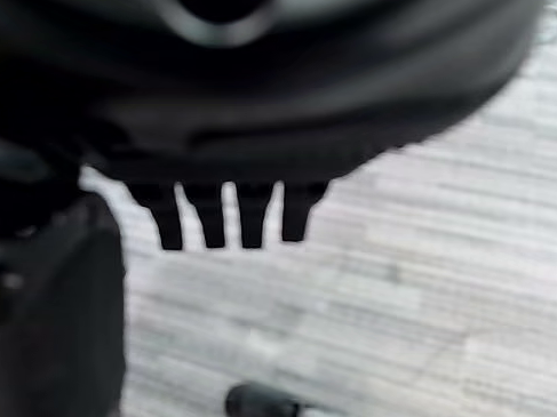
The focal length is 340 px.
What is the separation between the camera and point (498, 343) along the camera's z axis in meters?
0.523

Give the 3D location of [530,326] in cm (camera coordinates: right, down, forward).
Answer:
(37.5, 17.8, 53.3)

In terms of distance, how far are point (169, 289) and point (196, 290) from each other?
48 mm

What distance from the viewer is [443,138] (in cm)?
69.0

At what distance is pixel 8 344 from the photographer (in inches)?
2.12

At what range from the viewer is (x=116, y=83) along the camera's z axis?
5.0 centimetres

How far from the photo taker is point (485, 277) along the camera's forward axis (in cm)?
56.9

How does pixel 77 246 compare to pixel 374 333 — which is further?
pixel 374 333

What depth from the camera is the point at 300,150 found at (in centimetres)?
6.5

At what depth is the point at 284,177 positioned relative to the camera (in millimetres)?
73

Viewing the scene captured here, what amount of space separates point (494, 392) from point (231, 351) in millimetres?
386

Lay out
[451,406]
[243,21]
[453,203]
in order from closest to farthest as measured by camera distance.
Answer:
1. [243,21]
2. [451,406]
3. [453,203]

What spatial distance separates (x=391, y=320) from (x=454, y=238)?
180 millimetres

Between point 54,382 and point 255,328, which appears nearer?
point 54,382

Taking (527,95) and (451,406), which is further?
(527,95)

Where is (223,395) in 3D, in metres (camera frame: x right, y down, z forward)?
(-0.085, 0.290, 0.499)

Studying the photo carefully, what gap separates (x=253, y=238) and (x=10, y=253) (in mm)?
87

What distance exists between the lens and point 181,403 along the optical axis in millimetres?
495

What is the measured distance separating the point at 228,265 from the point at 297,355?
0.192m

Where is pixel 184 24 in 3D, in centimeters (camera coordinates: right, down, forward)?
(-1.3, -2.5, 4.9)

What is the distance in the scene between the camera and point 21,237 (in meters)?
0.058

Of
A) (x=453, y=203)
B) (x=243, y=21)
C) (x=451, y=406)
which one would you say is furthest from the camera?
(x=453, y=203)
